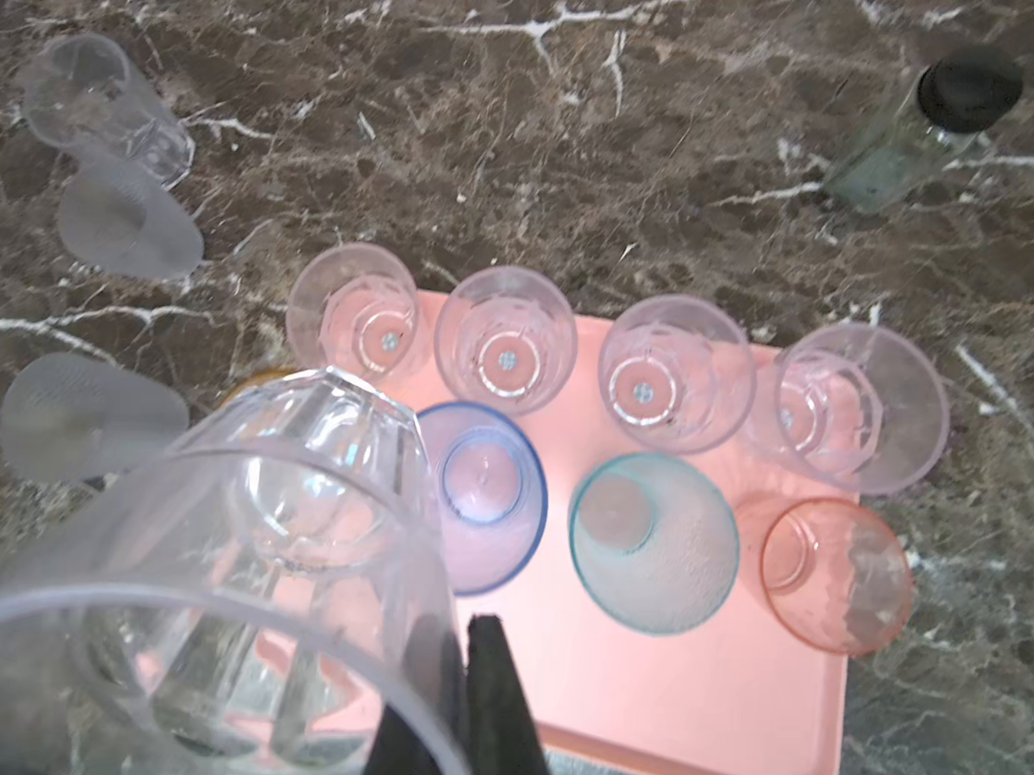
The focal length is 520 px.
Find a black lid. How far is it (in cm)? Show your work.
Location: (971, 87)
Endpoints: (943, 57), (997, 119)
Size in pixels = √((997 − 943)² + (119 − 57)²) = 82 px
Physical size ≈ 4.1 cm
Depth = focal length × physical size ÷ size in pixels = 520 × 4.1 ÷ 82 = 26.0 cm
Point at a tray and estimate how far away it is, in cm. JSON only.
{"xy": [711, 710], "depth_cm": 33.4}
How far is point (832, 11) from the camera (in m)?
0.400
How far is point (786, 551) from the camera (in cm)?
33.6
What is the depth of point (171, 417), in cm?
39.6
